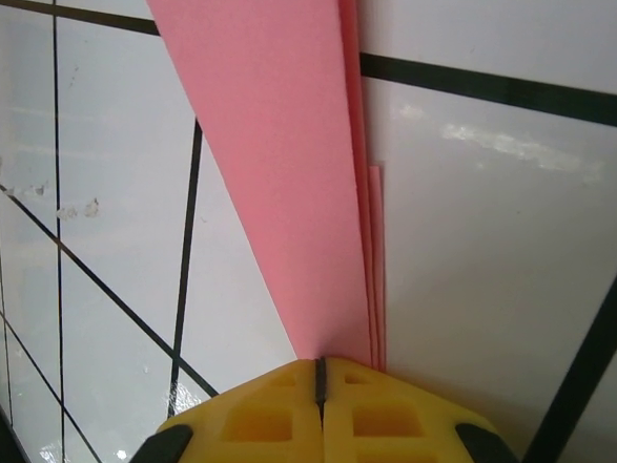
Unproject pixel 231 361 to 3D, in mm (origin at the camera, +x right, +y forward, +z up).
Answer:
(-22, 120, -37)

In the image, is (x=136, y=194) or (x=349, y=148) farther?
(x=136, y=194)

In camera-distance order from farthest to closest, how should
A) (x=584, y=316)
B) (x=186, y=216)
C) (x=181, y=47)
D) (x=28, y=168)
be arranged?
(x=28, y=168), (x=186, y=216), (x=181, y=47), (x=584, y=316)

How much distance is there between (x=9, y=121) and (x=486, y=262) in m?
0.247

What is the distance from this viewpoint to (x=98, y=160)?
0.156 metres

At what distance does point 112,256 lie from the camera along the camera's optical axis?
16.1 cm

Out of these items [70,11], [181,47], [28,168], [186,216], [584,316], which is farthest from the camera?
[28,168]

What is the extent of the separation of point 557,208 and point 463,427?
1.40 inches

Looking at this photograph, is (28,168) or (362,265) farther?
(28,168)

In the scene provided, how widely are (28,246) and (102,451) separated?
0.382ft

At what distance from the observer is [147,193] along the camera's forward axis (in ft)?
0.447

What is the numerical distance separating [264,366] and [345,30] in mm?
83

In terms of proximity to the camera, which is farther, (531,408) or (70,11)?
(70,11)

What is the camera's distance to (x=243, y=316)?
4.46 inches

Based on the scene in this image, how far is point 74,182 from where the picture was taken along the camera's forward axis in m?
0.175

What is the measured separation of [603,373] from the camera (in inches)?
2.35

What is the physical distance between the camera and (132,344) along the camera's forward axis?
0.160 metres

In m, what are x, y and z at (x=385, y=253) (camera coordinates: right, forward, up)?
(0.015, 0.081, -0.004)

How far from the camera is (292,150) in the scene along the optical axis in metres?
0.084

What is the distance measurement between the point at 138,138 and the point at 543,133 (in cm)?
11.8

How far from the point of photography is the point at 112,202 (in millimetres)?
154

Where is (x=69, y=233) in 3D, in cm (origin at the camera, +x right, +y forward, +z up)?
(-10.7, 18.6, -0.1)
